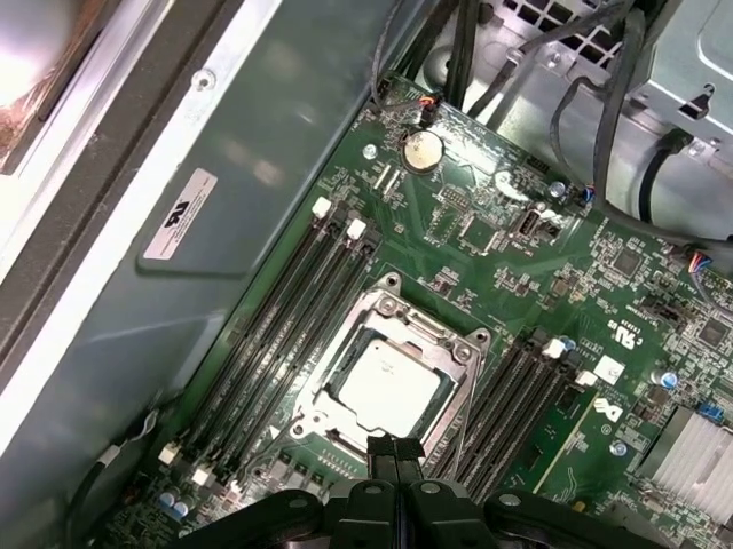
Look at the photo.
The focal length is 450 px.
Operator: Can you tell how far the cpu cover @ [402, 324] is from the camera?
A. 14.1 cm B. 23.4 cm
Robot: B
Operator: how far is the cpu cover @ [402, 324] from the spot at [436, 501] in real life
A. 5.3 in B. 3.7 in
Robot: A
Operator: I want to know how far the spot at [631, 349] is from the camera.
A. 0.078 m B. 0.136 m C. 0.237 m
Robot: C
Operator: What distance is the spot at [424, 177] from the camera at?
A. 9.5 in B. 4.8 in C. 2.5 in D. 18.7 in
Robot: A
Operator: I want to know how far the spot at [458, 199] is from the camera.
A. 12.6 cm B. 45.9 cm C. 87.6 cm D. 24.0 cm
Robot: D
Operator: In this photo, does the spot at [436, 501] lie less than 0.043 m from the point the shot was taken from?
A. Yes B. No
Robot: B
